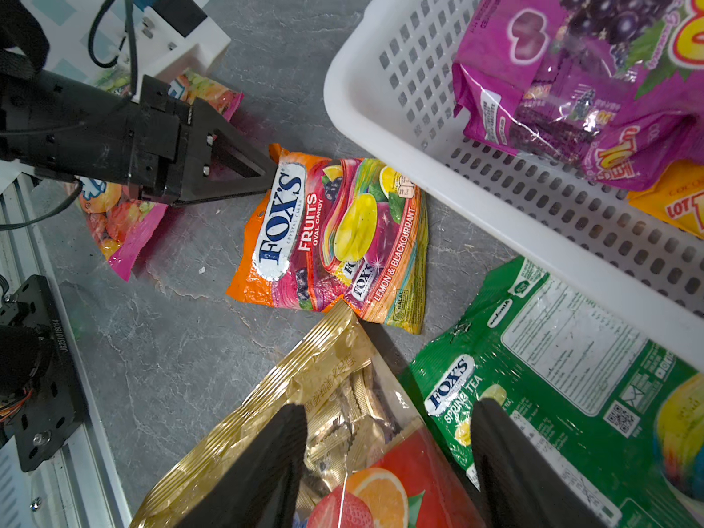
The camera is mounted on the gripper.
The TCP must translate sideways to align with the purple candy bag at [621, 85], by 13.2 centimetres right.
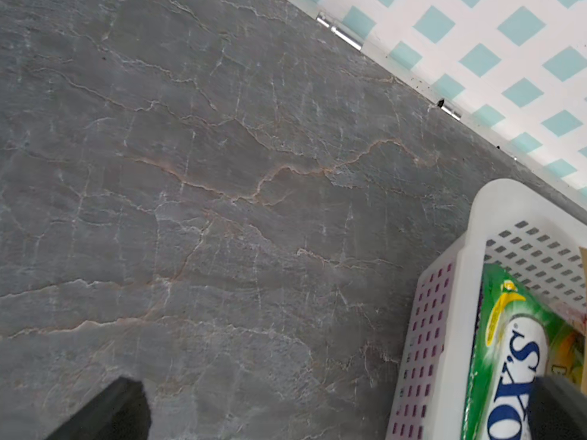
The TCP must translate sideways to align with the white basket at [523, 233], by 13.2 centimetres right.
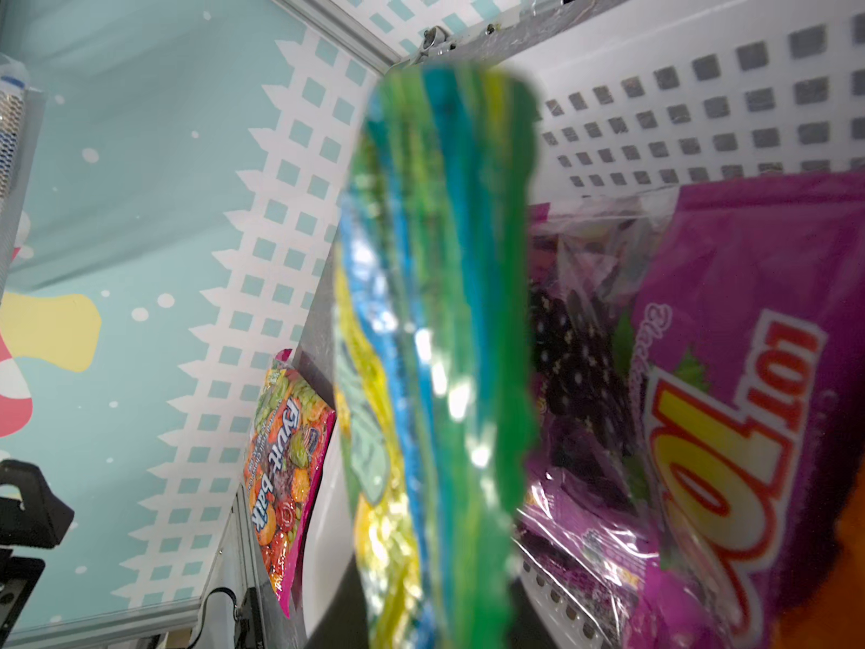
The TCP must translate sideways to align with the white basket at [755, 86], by 8.9 centimetres right.
